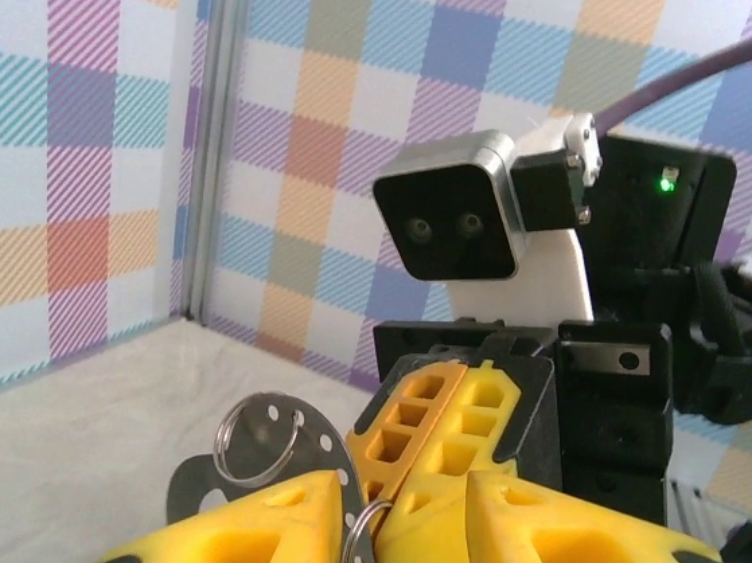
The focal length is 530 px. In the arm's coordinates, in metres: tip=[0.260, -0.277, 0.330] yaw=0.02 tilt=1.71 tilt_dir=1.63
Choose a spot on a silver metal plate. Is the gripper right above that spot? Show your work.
Silver metal plate: at (264, 426)
Going straight down, the gripper lands: below the image
Error right in the image ≈ -0.032 m
Error up in the image ≈ 0.036 m
Image right, in the arm's axes = (cos(yaw), sin(yaw)) = (cos(0.02), sin(0.02)) = (1.000, 0.020)
Image up, in the arm's axes = (-sin(yaw), cos(yaw)) = (-0.020, 1.000)
Move = error right × image right + error up × image up = -0.032 × (1.000, 0.020) + 0.036 × (-0.020, 1.000) = (-0.033, 0.035) m
New position = tip + move = (0.260, -0.277) + (-0.033, 0.035) = (0.227, -0.242) m
Length of the move = √((-0.033)² + 0.035²) = 0.048 m
Lined up (within 0.02 m)? 0.048 ≥ 0.02, so no
